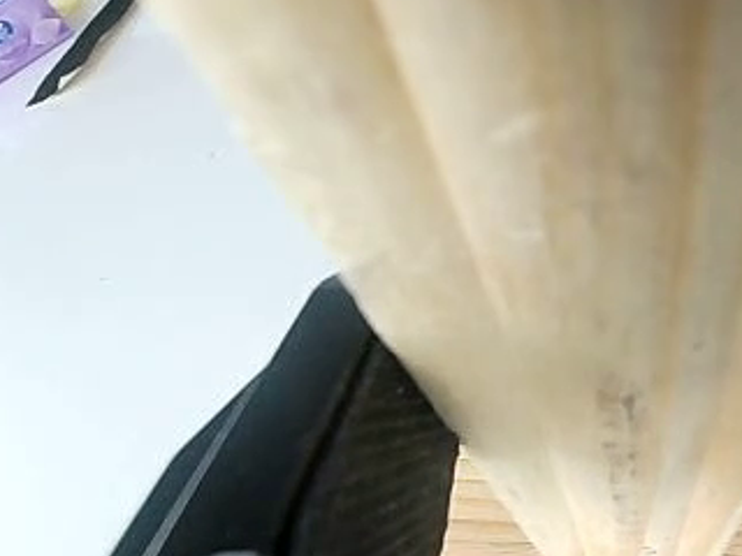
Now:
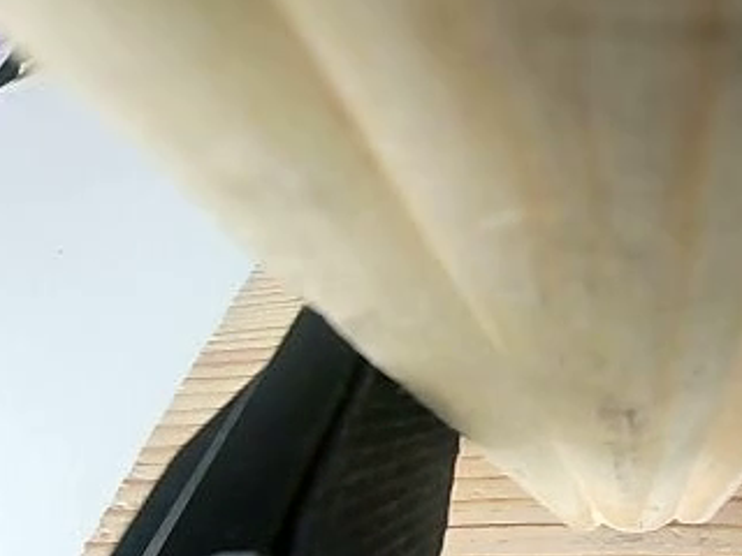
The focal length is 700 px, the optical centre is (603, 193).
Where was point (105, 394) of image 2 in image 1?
[145, 430]
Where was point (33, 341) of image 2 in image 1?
[74, 368]
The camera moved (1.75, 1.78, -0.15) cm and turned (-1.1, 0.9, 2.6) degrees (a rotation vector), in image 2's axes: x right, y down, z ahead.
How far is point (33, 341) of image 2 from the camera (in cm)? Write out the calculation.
In image 1: (74, 368)
Lens distortion: small
Without the rotation = (74, 368) rotated by (1.1, -0.9, -2.6) degrees = (67, 380)
Disparity in y = 380 - 341 = 39 px
Pixels from centre = 380 - 193 = 187 px
Depth = (focal length * move down - pixels from centre * move ahead) / disparity = (700 * 1.78 - 187 * (-0.15)) / 39 = (1246 - (-28.05)) / 39 = 1274.05 / 39 = 32.7 cm
